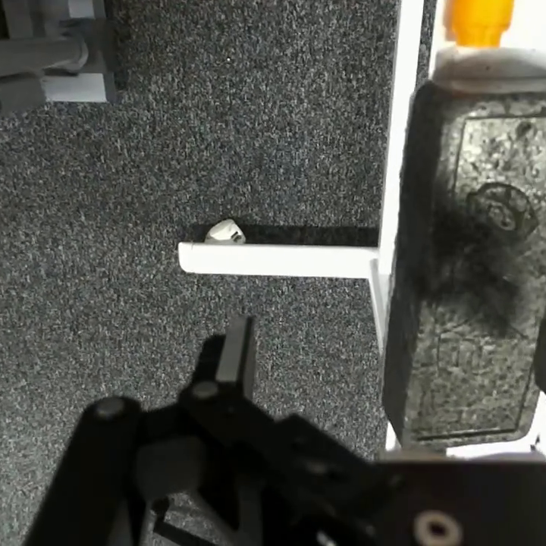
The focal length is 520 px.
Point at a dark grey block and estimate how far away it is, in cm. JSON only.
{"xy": [506, 142], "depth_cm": 14.0}
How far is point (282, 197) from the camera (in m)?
1.004
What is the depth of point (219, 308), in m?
1.126
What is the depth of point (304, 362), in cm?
117.8
